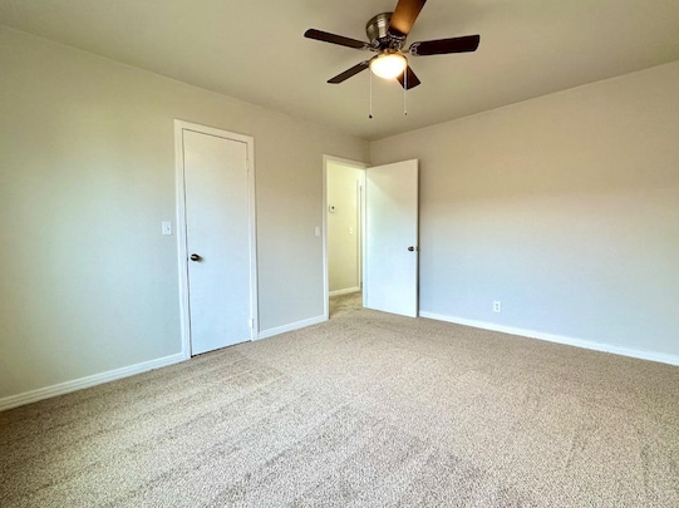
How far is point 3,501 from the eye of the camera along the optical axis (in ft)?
4.55

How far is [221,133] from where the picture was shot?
3.06m

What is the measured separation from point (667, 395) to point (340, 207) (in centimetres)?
471

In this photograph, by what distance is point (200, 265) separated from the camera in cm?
297

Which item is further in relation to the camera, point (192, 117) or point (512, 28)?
point (192, 117)

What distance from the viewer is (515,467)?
1504mm

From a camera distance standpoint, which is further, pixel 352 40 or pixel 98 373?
pixel 98 373

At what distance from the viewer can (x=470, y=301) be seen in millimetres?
3766

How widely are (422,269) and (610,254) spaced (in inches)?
76.2

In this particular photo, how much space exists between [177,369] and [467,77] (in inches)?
137

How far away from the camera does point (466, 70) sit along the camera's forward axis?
2.56 m

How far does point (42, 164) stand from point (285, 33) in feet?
6.17

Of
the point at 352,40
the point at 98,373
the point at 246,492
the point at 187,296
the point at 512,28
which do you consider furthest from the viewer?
the point at 187,296

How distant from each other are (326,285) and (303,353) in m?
1.26

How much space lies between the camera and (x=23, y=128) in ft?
6.99

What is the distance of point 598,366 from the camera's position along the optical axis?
2570 millimetres

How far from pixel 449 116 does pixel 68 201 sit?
3691 mm

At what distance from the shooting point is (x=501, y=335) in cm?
339

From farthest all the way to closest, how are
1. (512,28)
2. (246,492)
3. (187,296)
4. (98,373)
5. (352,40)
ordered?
(187,296) → (98,373) → (512,28) → (352,40) → (246,492)

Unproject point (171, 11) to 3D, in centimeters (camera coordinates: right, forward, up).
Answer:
(-100, 190, 144)

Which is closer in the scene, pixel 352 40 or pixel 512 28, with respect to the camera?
pixel 352 40

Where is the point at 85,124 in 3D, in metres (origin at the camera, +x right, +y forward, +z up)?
(-1.85, 2.36, 0.95)

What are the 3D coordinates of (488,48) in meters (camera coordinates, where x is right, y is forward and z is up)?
(1.08, 2.25, 1.48)
